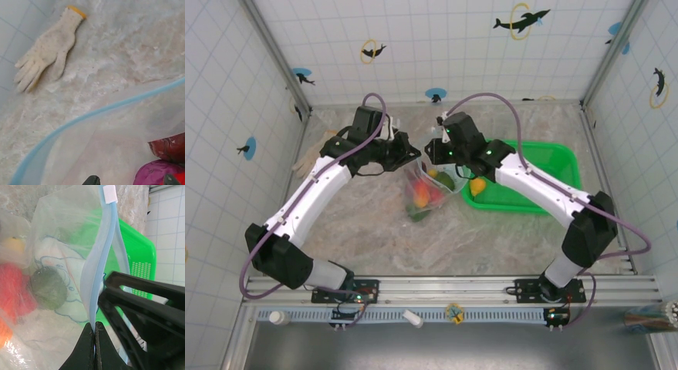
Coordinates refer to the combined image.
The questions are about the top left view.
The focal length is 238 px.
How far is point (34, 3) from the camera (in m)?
0.650
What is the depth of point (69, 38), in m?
0.527
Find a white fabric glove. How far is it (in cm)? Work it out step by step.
Pixel: (47, 52)
Edges: (18, 91), (85, 16)
Size in pixels = √((85 - 18)² + (91 - 16)²) = 101 px
True size ≈ 23.3 cm
Depth = focal length · true size / size in pixels = 238 · 23.3 / 101 = 54.9 cm
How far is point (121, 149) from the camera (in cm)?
37.8
